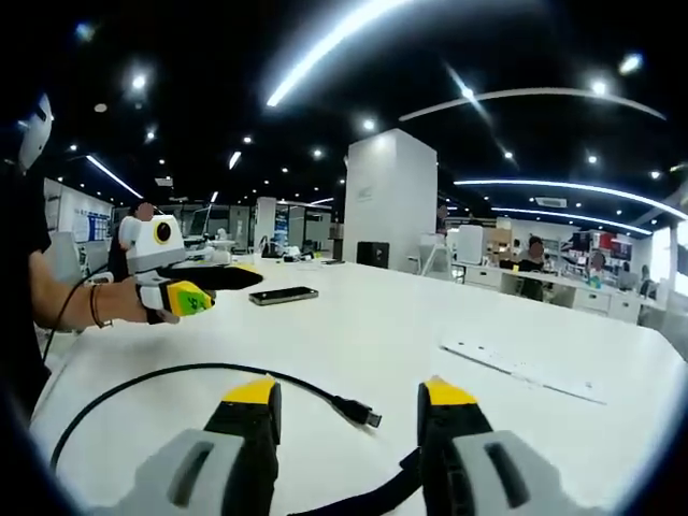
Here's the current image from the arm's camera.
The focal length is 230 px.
**Question:** What's the depth of the point at x=470, y=228 in this frame?
Options: 8.57 metres | 17.41 metres | 4.22 metres | 2.08 metres
**Answer:** 2.08 metres

**Question:** How far is the point at x=241, y=210 from where the picture was taken?
Options: 8.81 metres | 5.45 metres | 14.25 metres
**Answer:** 5.45 metres

**Question:** What is the Euclidean distance between the point at x=485, y=110 and the point at x=241, y=210?
Options: 3.88 metres | 5.85 metres
**Answer:** 5.85 metres

**Question:** Compute the depth of the point at x=395, y=181 in camera coordinates.
Options: 1.33 metres | 2.69 metres
**Answer:** 2.69 metres

**Question:** Depth estimate for the point at x=485, y=110, please.
Options: 1.98 metres | 1.19 metres
**Answer:** 1.98 metres

**Question:** I want to know how far the point at x=361, y=448 is from the camera.
Options: 0.02 metres | 0.08 metres | 0.04 metres | 0.14 metres
**Answer:** 0.14 metres

**Question:** The point at x=389, y=348 is it farther from camera than the point at x=392, y=203?
Options: No | Yes
**Answer:** No

**Question:** Any idea how far the point at x=389, y=348 is from the point at x=392, y=203?
Options: 11.94 metres | 1.26 metres | 2.67 metres | 5.65 metres
**Answer:** 2.67 metres

